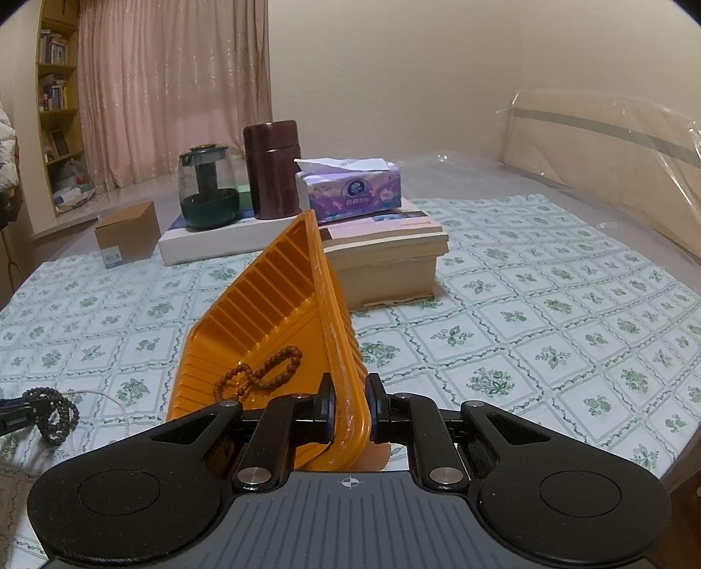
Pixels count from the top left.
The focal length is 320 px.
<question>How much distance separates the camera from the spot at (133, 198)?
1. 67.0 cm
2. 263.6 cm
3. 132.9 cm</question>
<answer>3</answer>
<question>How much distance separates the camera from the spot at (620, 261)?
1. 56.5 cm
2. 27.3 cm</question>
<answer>1</answer>
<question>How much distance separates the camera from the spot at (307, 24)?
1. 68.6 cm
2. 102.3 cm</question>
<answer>2</answer>
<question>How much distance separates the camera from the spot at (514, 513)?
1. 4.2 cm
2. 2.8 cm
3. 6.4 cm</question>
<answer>1</answer>
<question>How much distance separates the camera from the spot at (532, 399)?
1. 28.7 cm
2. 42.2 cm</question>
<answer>1</answer>
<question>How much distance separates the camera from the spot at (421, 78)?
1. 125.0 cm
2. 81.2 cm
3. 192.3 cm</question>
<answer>1</answer>
